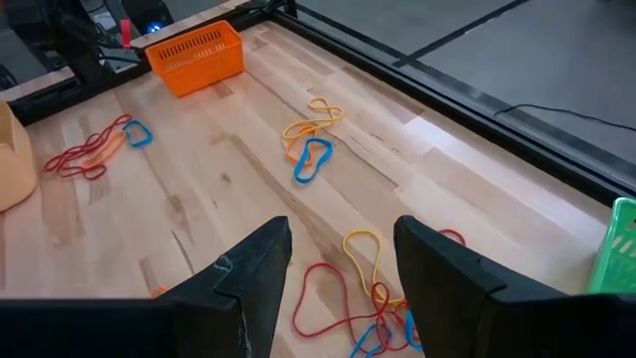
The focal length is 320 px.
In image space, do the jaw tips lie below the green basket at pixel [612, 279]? no
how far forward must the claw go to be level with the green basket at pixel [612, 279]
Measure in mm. 121 mm
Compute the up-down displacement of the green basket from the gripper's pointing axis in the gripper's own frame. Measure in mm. down by 115 mm
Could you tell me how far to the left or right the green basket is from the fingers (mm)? right by 231 mm
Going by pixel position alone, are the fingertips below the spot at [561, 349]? no
